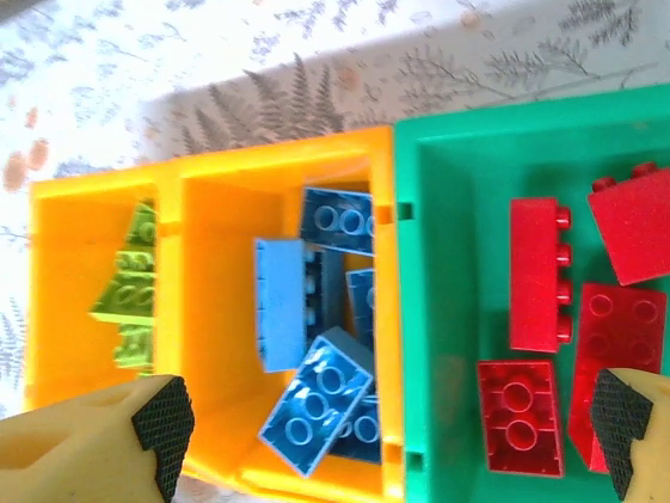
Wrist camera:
Which way, right or left, must a person slide the blue brick seen at (332, 380) in this image to put it in line with the gripper?
Answer:
right
Is the shortest distance from the green container seen at (462, 163) to the gripper's pointing ray greater than 2 cm? Yes or no?
Answer:
yes
In the image, should the green container seen at (462, 163) move up or down to reach the blue brick seen at (332, 380)?
Answer:
down
